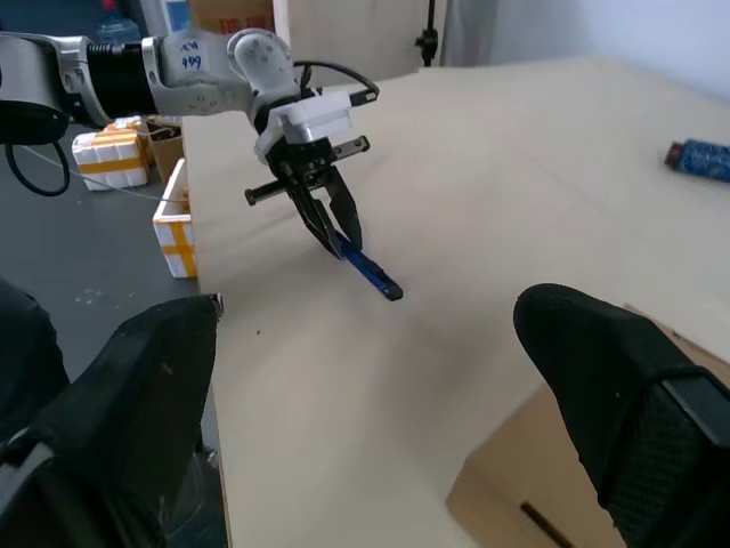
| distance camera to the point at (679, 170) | 50.9cm |
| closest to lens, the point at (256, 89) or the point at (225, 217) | the point at (256, 89) |
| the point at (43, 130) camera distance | 31.1cm |
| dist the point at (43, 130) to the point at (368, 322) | 26.9cm |
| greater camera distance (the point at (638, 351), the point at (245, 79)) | the point at (245, 79) |
